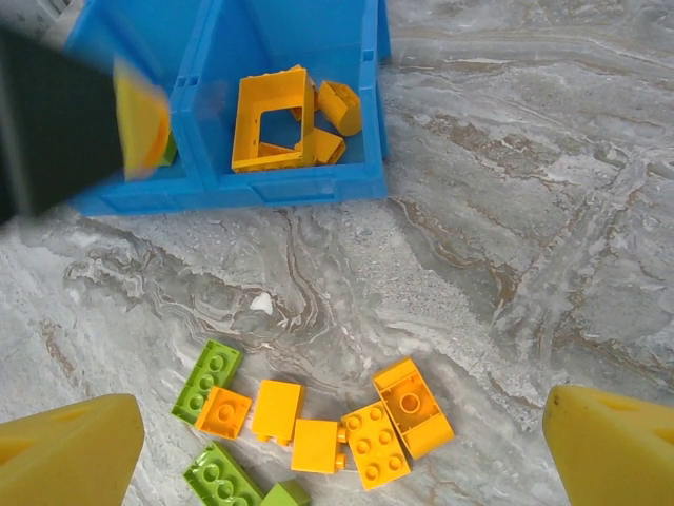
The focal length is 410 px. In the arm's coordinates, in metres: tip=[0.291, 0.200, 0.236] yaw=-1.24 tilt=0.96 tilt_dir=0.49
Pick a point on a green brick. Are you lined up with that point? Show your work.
Green brick: pixel (218, 363)
Going straight down, the gripper lands at: (412, 450)
Error right in the picture ≈ -0.149 m
Error up in the picture ≈ 0.068 m
Picture right, in the arm's axes = (cos(yaw), sin(yaw)) = (cos(-1.24), sin(-1.24)) = (0.325, -0.946)
Picture up, in the arm's axes = (-sin(yaw), cos(yaw)) = (0.946, 0.325)
Move = error right · picture right + error up · picture up = -0.149 · (0.325, -0.946) + 0.068 · (0.946, 0.325) = (0.016, 0.163) m
Target = tip + move = (0.291, 0.200) + (0.016, 0.163) = (0.307, 0.363) m
Distance to move = √(0.016² + 0.163²) = 0.164 m
Lined up (within 0.02 m)? 0.164 ≥ 0.02, so no
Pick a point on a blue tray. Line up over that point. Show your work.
Blue tray: pixel (193, 46)
Going straight down, the gripper lands at: (412, 450)
Error right in the picture ≈ -0.146 m
Error up in the picture ≈ 0.309 m
Picture right, in the arm's axes = (cos(yaw), sin(yaw)) = (cos(-1.24), sin(-1.24)) = (0.325, -0.946)
Picture up, in the arm's axes = (-sin(yaw), cos(yaw)) = (0.946, 0.325)
Move = error right · picture right + error up · picture up = -0.146 · (0.325, -0.946) + 0.309 · (0.946, 0.325) = (0.245, 0.239) m
Target = tip + move = (0.291, 0.200) + (0.245, 0.239) = (0.536, 0.439) m
Distance to move = √(0.245² + 0.239²) = 0.342 m
Lined up before moving (within 0.02 m)? 0.342 ≥ 0.02, so no
